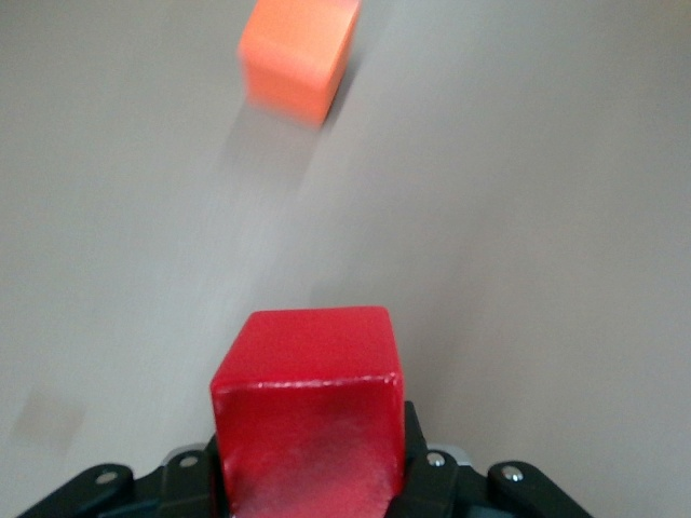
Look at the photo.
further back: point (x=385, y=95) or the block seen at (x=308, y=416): point (x=385, y=95)
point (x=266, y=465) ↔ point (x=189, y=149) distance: 19.0 cm
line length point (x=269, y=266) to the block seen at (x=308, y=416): 13.9 cm
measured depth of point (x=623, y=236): 27.2 cm
